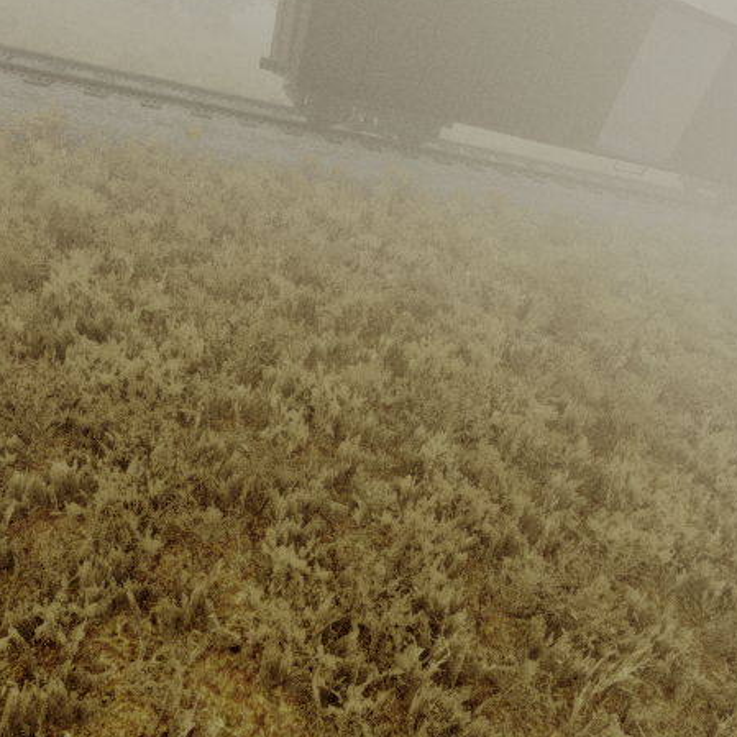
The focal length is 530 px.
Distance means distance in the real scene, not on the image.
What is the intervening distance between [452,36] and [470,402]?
875 cm

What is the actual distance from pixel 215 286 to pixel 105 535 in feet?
10.1

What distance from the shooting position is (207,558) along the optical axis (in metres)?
3.76

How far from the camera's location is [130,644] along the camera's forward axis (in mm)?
3324

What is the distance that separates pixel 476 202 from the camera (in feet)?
37.7

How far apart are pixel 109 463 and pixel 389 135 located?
1033 centimetres

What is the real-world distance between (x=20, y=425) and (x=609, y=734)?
4.52m

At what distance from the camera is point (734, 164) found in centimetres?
1497

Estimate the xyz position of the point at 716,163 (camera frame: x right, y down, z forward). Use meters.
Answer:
(10.13, -6.01, 14.71)

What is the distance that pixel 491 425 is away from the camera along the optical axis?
5685mm

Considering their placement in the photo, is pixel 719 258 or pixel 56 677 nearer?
pixel 56 677

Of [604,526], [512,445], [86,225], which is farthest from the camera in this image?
[86,225]

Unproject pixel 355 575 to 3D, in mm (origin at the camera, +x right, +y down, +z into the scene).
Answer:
(-88, 1338, 3663)

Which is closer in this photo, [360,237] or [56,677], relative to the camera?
[56,677]

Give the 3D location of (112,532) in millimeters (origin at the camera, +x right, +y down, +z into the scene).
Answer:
(-1640, 1026, 3508)

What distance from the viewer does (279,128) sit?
37.3 feet

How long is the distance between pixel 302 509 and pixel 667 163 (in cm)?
1499

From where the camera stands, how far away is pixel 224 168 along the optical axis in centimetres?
877

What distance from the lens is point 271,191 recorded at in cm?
891

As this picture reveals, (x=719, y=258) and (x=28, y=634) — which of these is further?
(x=719, y=258)

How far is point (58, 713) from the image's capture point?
288cm

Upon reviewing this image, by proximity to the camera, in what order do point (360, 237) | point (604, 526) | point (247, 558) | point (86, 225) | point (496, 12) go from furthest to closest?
point (496, 12)
point (360, 237)
point (86, 225)
point (604, 526)
point (247, 558)

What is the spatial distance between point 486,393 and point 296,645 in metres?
3.34
